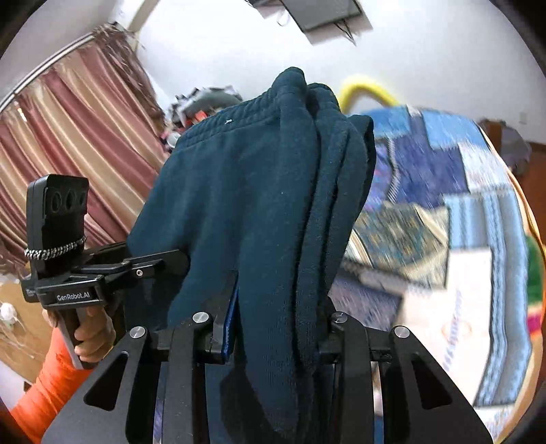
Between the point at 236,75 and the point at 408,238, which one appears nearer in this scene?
the point at 408,238

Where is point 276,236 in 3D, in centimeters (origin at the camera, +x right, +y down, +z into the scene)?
(0.4, 0.4, 8.3)

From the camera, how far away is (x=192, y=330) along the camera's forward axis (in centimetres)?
6.7

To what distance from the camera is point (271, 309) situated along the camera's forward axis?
0.077 metres

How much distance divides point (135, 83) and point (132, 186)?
3.396 ft

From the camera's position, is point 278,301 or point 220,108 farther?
point 220,108

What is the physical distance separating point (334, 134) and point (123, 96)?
2.174m

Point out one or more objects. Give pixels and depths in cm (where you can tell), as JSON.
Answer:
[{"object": "pants", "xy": [256, 204]}, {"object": "patchwork bedspread", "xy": [443, 204], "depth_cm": 31.7}]

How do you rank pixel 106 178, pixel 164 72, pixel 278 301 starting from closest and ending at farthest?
pixel 278 301 < pixel 106 178 < pixel 164 72

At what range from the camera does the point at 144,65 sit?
1.394 m

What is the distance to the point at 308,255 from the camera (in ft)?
0.256

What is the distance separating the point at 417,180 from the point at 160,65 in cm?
220.2

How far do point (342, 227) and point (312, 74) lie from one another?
1456mm

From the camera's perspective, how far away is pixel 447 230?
0.285 metres

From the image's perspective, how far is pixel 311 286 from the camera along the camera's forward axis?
75mm

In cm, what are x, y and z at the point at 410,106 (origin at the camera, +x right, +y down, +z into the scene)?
(47.6, -39.8, 48.9)

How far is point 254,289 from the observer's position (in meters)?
0.083

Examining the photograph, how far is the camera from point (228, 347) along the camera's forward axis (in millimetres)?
66
